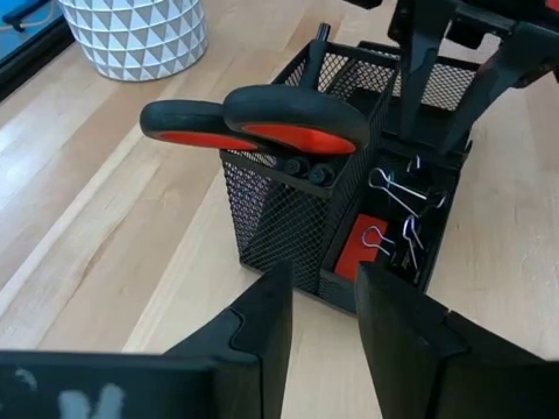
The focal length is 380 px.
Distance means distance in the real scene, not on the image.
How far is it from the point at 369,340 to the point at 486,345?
0.034 meters

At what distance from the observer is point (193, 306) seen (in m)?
0.224

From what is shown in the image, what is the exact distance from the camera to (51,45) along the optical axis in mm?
407

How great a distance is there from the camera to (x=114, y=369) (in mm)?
35

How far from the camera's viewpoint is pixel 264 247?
0.204 meters

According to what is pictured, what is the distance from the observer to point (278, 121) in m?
0.097

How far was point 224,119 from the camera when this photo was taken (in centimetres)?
10.0

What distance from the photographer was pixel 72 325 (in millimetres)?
218

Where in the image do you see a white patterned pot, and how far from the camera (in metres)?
(131, 36), 0.337 metres

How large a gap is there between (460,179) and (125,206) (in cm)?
24.8

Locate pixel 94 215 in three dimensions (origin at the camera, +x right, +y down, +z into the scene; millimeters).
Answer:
(-132, 5, 269)

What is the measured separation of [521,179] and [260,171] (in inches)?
8.93

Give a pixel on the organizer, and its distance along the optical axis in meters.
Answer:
[299, 221], 0.172 meters

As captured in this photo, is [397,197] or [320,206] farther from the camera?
[397,197]

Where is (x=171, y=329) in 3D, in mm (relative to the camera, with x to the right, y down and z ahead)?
(-62, 69, 215)

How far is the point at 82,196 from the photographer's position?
0.281 m

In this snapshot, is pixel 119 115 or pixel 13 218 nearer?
pixel 13 218

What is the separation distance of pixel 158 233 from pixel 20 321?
3.72 inches

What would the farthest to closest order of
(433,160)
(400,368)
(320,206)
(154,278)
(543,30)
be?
(433,160)
(154,278)
(543,30)
(320,206)
(400,368)
